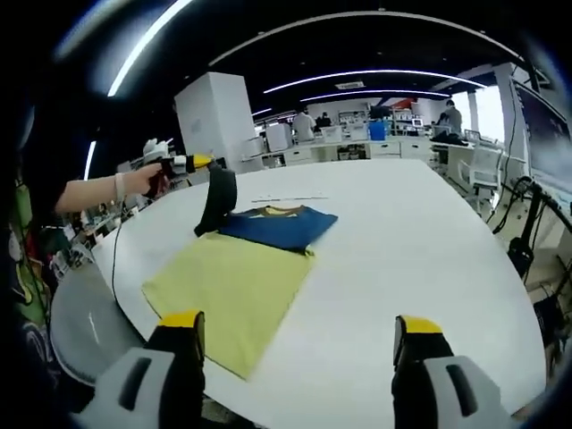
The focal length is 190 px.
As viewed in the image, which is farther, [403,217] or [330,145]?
[330,145]

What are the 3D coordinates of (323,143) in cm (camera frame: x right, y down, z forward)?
(37.6, -113.4, 234.5)

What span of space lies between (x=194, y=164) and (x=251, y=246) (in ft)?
0.790

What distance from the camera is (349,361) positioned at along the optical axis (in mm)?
158

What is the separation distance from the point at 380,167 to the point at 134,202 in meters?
6.303

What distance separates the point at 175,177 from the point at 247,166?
119.00 inches

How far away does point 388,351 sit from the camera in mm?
153

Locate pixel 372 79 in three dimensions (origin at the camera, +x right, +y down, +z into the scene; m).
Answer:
(2.389, -4.667, 4.187)

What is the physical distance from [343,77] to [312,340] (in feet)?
21.015

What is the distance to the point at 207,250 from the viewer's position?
0.429 m

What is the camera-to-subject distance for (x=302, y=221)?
456mm

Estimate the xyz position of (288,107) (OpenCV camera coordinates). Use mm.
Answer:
(-273, -4139, 5558)

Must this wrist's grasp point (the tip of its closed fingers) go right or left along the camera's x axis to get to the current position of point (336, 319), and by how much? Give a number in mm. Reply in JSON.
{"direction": "right", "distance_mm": 39}

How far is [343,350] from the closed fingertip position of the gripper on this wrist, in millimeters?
101

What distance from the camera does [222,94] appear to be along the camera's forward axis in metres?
2.501

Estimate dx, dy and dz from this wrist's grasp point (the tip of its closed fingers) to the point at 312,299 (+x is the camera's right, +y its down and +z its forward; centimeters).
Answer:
(1.1, 4.6, 12.2)

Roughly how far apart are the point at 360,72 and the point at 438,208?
5.098 m

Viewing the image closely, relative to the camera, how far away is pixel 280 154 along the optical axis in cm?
259.6

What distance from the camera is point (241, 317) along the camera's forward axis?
0.238m

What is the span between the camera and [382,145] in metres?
1.991

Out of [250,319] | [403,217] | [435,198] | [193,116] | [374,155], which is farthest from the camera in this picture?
[193,116]

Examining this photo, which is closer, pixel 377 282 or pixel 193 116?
pixel 377 282

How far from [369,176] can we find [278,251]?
53.3cm

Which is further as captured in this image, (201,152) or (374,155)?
(201,152)

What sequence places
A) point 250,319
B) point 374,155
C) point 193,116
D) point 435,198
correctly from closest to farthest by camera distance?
point 250,319 → point 435,198 → point 374,155 → point 193,116

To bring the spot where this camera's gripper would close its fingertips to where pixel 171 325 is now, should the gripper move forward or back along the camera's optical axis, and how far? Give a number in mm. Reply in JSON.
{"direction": "back", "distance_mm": 52}

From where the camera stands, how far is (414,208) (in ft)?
1.345
